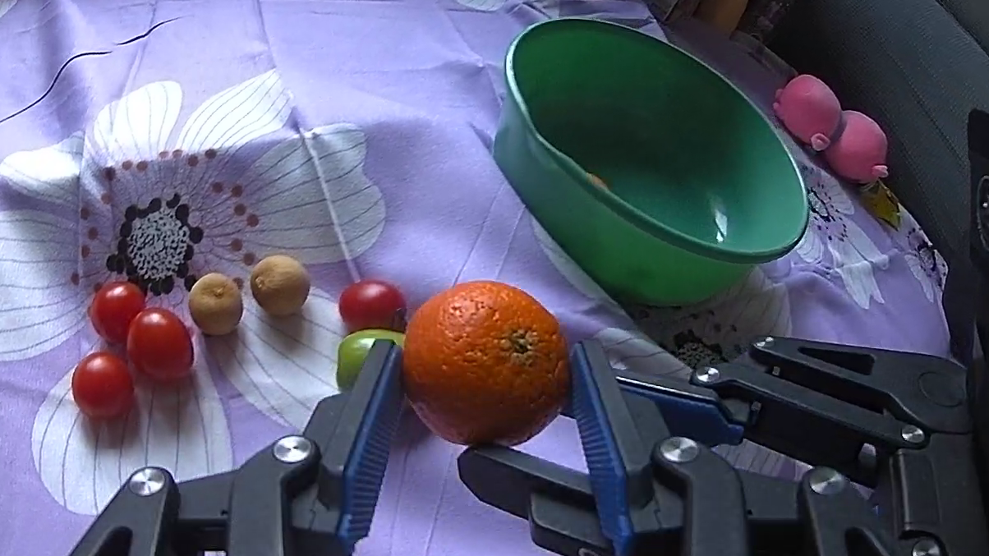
Hey, how wide's the orange @ 483,349? -> 0.038 m or so.
Give me the range from the camera to the red tomato @ 158,345. -> Around 0.160 m.
Which is further off, the cloth @ 314,104 or the green bowl? -> The green bowl lies farther out.
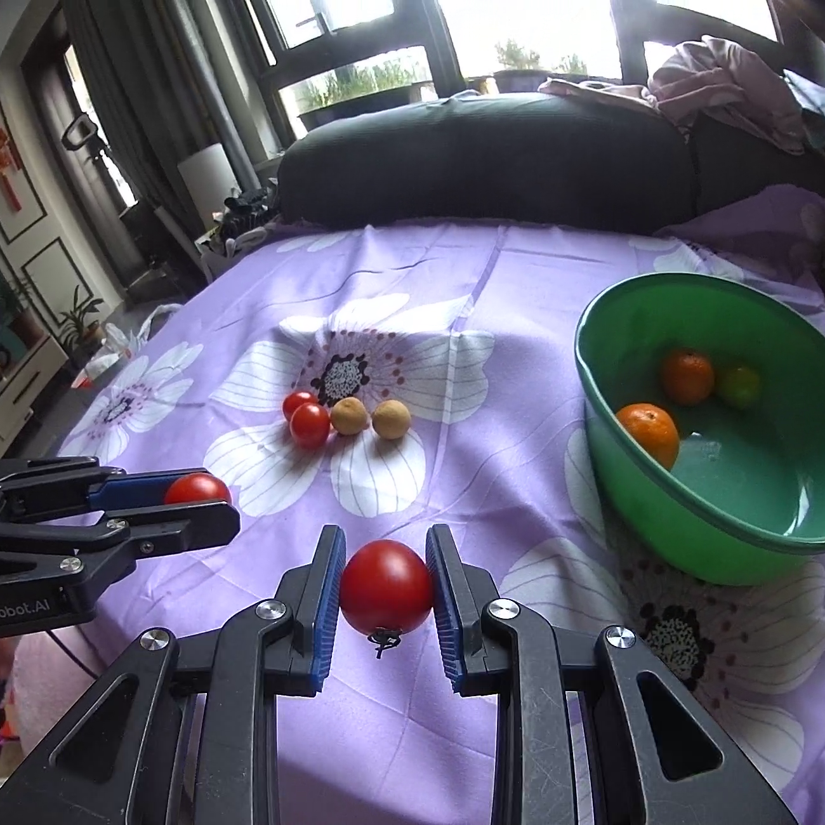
Hey, how wide's the tomato @ 311,422? -> 0.029 m or so.
Give me the range from the camera to the fruit @ 650,425. -> Around 0.171 m.
